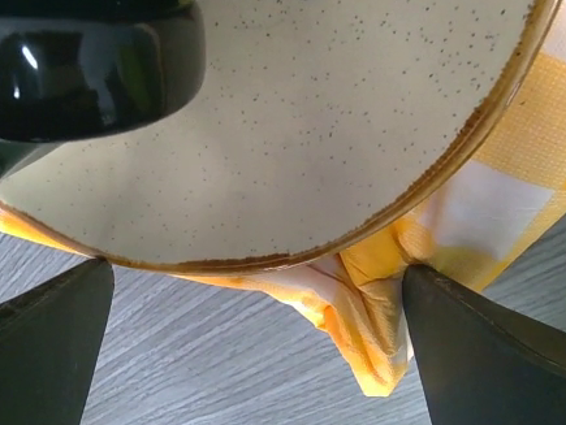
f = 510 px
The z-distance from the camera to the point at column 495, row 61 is 98 millimetres.
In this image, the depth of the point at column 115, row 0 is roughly 76 millimetres.
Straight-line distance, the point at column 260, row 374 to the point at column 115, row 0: 152 millimetres.
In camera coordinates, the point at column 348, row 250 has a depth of 129 millimetres.
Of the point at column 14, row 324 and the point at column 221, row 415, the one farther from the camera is the point at column 221, row 415.
